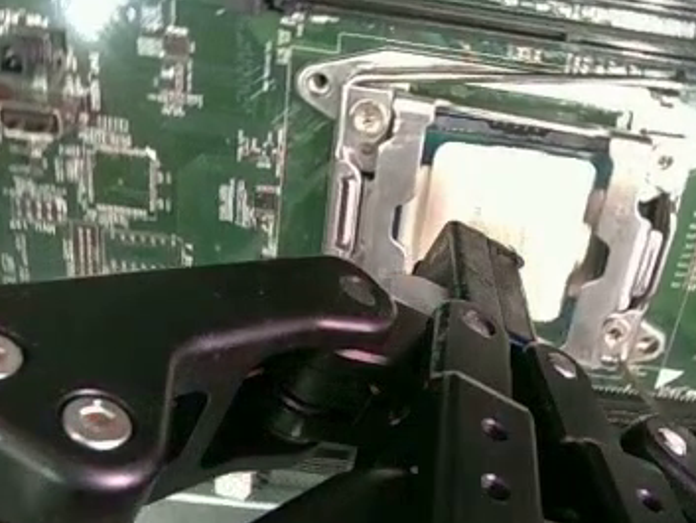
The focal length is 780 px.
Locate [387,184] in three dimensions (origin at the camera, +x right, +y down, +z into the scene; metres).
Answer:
(0.010, -0.018, 0.188)

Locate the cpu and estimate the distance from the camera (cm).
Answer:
[527, 188], 18.5 cm

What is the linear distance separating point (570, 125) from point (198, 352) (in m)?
0.124

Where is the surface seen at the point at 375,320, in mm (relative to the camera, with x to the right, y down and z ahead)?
(4, 9, 114)

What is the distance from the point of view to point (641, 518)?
8.6 cm

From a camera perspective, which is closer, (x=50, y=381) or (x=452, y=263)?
(x=50, y=381)

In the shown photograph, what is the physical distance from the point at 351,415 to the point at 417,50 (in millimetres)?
99

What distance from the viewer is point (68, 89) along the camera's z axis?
0.192 meters

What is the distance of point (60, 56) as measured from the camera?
189 mm

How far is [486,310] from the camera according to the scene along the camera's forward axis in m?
0.138

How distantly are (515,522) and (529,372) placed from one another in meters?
0.050

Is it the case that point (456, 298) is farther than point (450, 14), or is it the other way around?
point (450, 14)

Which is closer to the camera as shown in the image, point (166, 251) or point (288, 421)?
point (288, 421)

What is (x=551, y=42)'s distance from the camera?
17.7cm

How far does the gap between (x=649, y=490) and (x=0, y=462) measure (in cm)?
7.2

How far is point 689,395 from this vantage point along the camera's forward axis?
0.702ft

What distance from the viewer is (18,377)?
7.2cm

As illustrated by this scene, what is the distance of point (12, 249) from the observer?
0.689 feet
